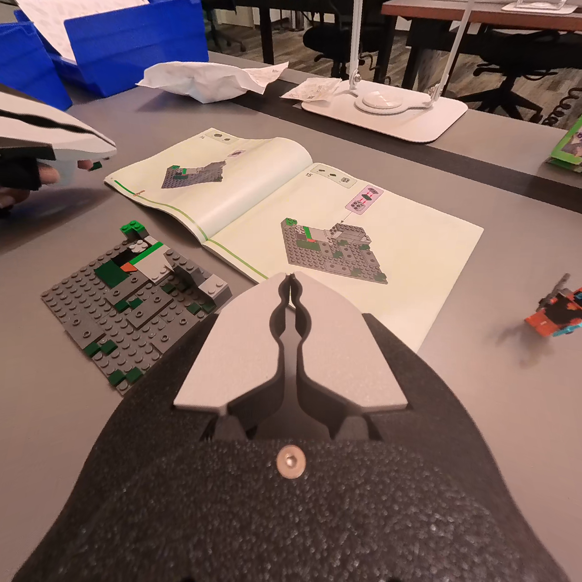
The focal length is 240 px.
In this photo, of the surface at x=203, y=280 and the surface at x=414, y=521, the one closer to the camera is the surface at x=414, y=521.
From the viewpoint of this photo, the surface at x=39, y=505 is 12.7 cm away.
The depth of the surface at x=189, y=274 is 17.2 cm.
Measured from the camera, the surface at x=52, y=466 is 13.7 cm away.
